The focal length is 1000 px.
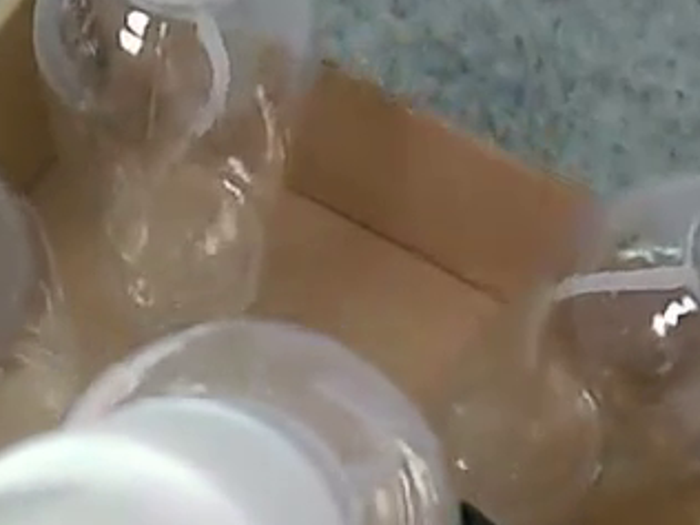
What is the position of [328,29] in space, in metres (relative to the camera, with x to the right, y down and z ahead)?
(-0.006, -0.063, 0.281)

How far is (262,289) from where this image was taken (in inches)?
9.51

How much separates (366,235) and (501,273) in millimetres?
36

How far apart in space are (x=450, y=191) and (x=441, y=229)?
0.54 inches

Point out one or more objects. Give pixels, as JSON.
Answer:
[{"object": "capped bottle", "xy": [271, 464]}]

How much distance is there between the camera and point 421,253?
252 millimetres

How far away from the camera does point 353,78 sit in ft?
0.708

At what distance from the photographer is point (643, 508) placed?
206mm

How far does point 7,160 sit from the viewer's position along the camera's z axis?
9.10 inches

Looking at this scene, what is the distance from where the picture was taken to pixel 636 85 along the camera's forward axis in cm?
29.0

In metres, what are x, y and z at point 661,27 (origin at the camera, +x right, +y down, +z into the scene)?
(0.088, -0.066, 0.301)

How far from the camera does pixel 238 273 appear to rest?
0.710 feet

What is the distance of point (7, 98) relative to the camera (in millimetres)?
222
